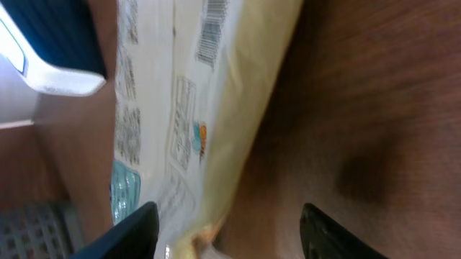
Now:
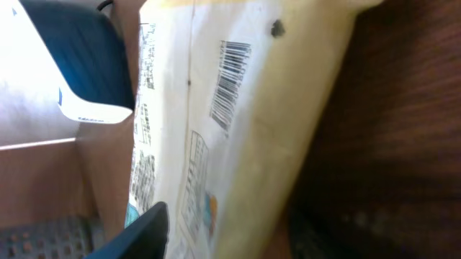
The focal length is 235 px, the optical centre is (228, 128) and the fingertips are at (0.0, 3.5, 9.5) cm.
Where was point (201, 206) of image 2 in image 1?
[190, 138]
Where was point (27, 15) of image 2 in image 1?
out of view
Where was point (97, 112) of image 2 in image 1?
[66, 81]
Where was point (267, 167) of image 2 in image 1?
[247, 88]
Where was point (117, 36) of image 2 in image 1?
[81, 1]
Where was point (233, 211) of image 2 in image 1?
[220, 128]
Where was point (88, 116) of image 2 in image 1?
[56, 85]
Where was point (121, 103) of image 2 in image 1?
[92, 69]
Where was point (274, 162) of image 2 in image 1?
[252, 84]
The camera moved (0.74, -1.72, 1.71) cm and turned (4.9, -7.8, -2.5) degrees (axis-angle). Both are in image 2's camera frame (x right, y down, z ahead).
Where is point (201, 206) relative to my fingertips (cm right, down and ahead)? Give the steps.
In image 1: (190, 138)
Lens distortion: small
Corrected for the turn = (190, 138) rotated by (-4.9, 7.8, 2.5) degrees = (221, 157)
Shift in y = 157 - 206 = -49 px
Pixels from centre = 157 - 128 = 29 px
Depth = (focal length * move down - pixels from centre * move ahead) / shift = (235 * (-1.72) - 29 * 1.71) / (-49) = (-404.2 - 49.59) / (-49) = -453.79 / (-49) = 9.3 cm
Right of the camera = (x - centre x) * depth / focal length = (201 - 228) * 9.3 / 235 = -1.1 cm
Down from the camera = (y - centre y) * depth / focal length = (206 - 128) * 9.3 / 235 = 3.1 cm
From the fingertips = (right, down, depth) - fingertips = (-1.1, 3.1, 9.3) - (0.0, 3.5, 9.5) = (-1.1, -0.4, -0.2) cm
Would the fingertips close on that exact spot? yes
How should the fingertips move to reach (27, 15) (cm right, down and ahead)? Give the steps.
In image 1: out of view, so can't triangulate
Estimated depth ≈ 19.8 cm
Right of the camera ≈ -17.1 cm
Down from the camera ≈ -9.7 cm
From the fingertips = (right, down, depth) - fingertips = (-17.1, -9.7, 19.8) - (0.0, 3.5, 9.5) = (-17.1, -13.2, 10.3) cm
Would the fingertips close on that exact spot? no
